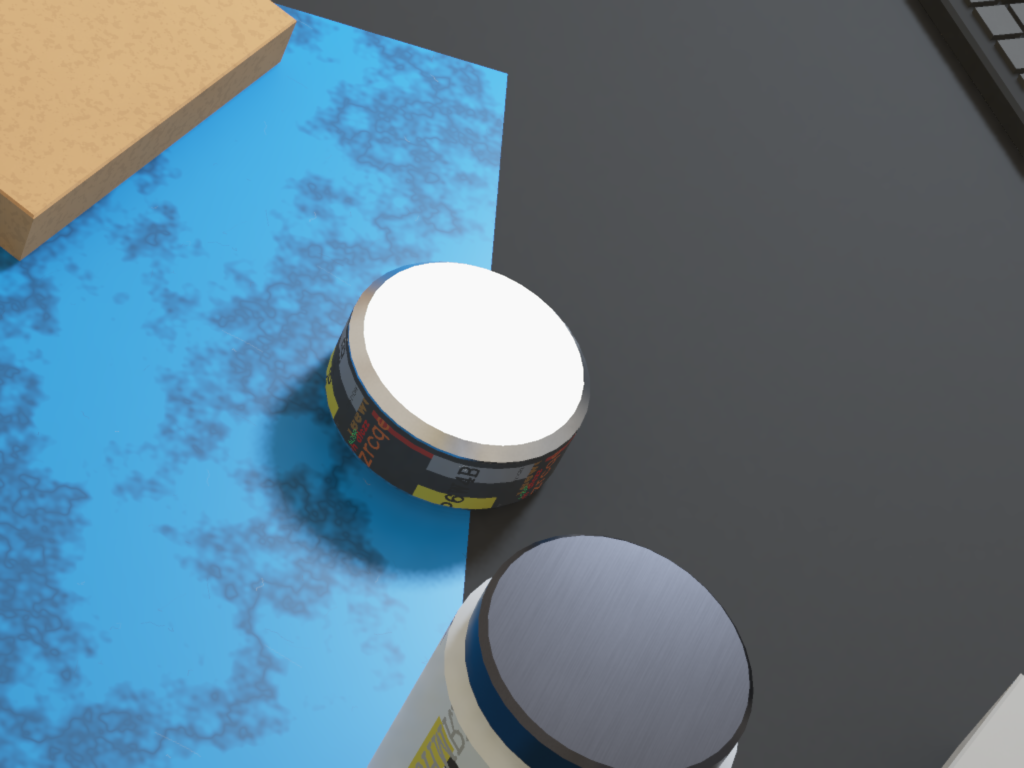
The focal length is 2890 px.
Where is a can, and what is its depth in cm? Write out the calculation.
Position in the image: (456, 385)
Edge pixels: (343, 329), (570, 442)
Size in the image = √((570 − 343)² + (442 − 329)²) = 254 px
Physical size ≈ 8.4 cm
Distance = focal length × physical size / size in the image = 2890 × 8.4 / 254 = 95.6 cm
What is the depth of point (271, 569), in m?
0.917
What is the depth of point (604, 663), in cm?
76.2
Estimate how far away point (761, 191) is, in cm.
111.1
